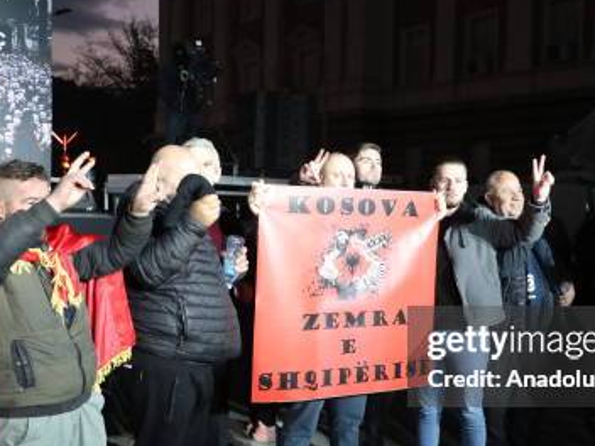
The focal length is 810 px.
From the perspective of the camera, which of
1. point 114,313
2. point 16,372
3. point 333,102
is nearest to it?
point 16,372

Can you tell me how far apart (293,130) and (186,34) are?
95.1ft

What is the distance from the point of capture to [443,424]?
20.7 ft

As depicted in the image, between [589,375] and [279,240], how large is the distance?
2914 mm

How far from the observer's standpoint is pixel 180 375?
11.2 ft

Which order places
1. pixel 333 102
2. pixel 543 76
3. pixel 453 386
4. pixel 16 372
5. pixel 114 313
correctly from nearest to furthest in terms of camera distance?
pixel 16 372
pixel 114 313
pixel 453 386
pixel 543 76
pixel 333 102

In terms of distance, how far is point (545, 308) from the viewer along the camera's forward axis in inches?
199

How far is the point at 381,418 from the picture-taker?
5.22 metres

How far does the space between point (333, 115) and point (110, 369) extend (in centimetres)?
2639

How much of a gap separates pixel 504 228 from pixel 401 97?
23.9 meters

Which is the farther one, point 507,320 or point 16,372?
point 507,320

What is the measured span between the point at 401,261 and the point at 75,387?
2.11 meters

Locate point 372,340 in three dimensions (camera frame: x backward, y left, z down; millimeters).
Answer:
(-4374, -406, 634)

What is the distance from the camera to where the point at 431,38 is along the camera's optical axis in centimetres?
2690

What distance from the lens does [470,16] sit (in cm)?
2542

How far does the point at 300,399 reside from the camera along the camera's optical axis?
412cm

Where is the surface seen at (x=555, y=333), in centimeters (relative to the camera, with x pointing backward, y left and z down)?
(-541, -173, 74)

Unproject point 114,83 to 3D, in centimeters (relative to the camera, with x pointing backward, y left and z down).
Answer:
(-5093, 1135, -863)

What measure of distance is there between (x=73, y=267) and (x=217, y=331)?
73 centimetres

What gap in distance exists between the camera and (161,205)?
3555mm

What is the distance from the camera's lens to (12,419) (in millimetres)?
2762

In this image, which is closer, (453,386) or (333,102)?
(453,386)

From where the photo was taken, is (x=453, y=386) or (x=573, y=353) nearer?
(x=453, y=386)
